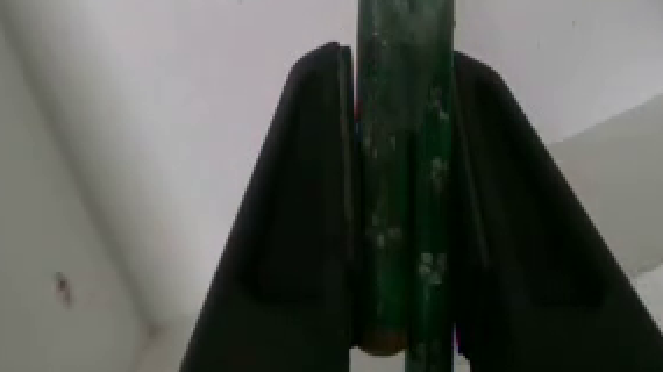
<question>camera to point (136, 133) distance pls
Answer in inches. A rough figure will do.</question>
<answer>That's 12 in.</answer>
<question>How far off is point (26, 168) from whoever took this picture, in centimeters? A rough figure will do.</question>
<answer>It's about 25 cm away.</answer>
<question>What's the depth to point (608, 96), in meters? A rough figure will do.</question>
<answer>It's 0.30 m away.</answer>
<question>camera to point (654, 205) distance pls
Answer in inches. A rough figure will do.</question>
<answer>That's 8 in.</answer>
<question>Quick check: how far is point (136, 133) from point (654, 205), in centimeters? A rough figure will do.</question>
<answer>I get 19 cm.</answer>
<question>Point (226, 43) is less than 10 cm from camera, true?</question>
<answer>no</answer>
